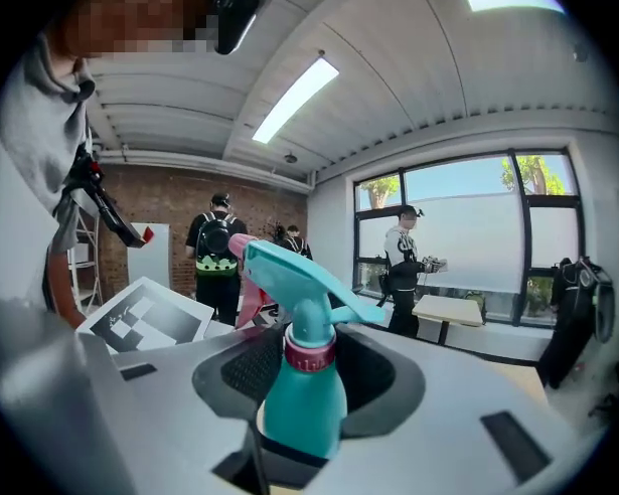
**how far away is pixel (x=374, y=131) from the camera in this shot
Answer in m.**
1.75

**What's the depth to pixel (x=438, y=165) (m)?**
1.72

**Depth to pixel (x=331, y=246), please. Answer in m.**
3.02

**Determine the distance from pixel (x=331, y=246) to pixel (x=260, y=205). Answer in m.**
1.64

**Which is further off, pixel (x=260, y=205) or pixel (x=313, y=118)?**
pixel (x=260, y=205)

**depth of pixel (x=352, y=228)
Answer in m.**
2.84

